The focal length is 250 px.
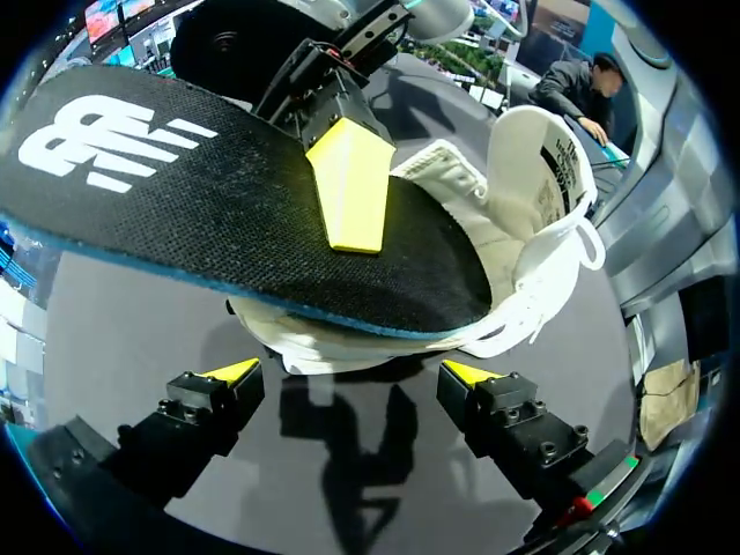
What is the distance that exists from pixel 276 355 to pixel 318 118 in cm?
16.3

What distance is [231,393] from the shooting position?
68 mm

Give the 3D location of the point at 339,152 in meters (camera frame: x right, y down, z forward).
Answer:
(-0.007, -0.037, 0.066)

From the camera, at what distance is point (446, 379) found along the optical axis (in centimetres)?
10.2

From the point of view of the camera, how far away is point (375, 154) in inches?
2.84

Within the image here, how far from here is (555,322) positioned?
0.629ft

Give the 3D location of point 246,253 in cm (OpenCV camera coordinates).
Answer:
(-2.7, -0.5, 5.2)

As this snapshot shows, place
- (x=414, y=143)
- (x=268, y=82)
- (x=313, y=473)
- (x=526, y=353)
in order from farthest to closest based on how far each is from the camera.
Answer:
(x=414, y=143), (x=526, y=353), (x=313, y=473), (x=268, y=82)

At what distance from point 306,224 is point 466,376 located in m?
0.09

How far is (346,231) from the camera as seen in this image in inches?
2.77

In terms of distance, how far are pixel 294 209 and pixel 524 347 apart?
8.63 inches

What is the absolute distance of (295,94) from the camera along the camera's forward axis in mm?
89

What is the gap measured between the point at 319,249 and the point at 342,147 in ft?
0.10

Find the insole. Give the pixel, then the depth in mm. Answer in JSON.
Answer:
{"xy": [208, 185], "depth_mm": 49}

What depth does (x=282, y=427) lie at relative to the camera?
15.1 cm

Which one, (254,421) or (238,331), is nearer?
(254,421)

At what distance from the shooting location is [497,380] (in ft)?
0.25
